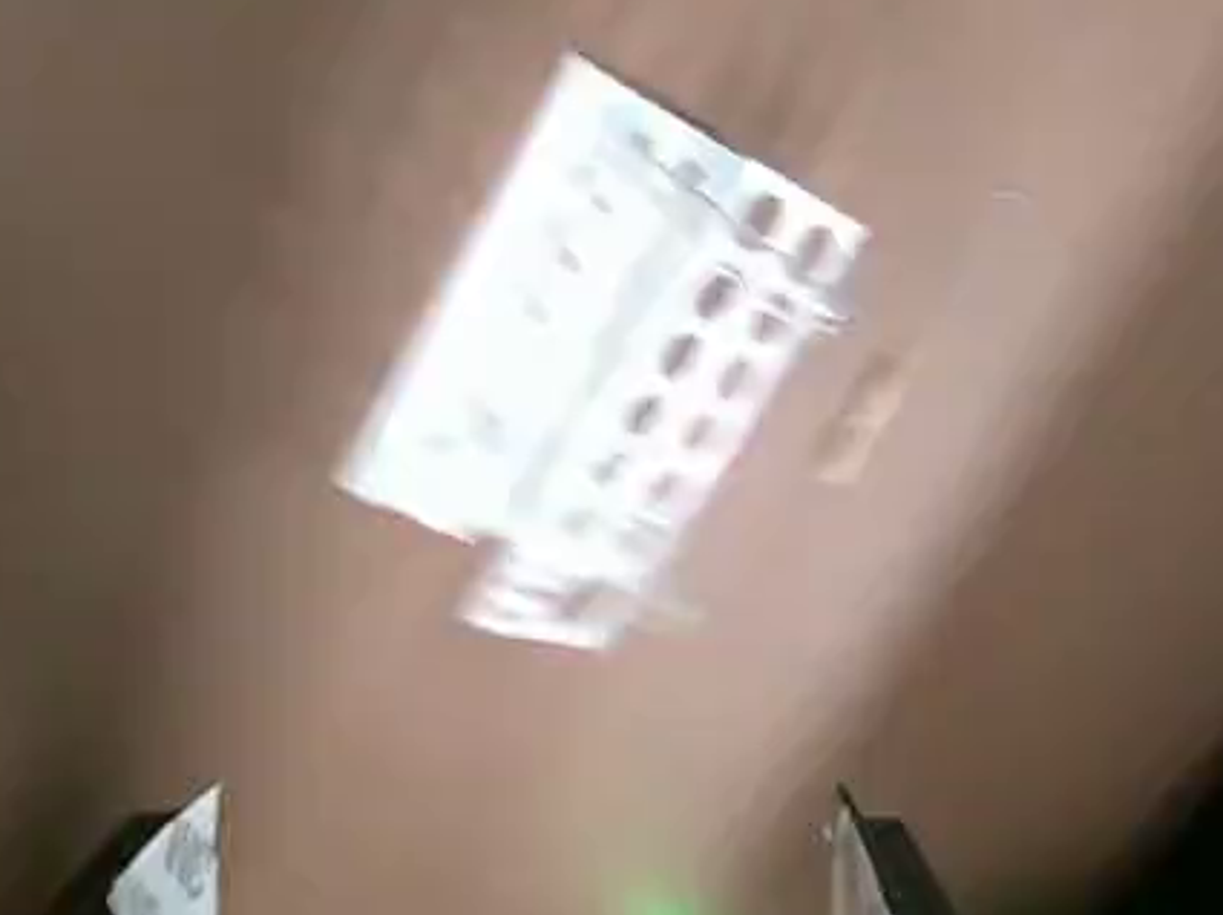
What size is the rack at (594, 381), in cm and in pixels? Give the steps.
Real span ≈ 23.8 cm
Edge pixels: (495, 538), (728, 148)
Span in pixels = sqrt((728 - 495)^2 + (538 - 148)^2) = 454 px
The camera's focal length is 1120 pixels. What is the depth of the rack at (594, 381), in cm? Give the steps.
Distance = focal length * real span / span in pixels = 1120 * 23.8 / 454 = 58.7 cm
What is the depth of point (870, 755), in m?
1.03
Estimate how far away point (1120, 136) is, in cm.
66.6
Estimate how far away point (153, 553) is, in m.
0.51
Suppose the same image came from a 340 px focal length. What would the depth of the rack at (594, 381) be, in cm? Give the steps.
Distance = focal length * real span / span in pixels = 340 * 23.8 / 454 = 17.8 cm
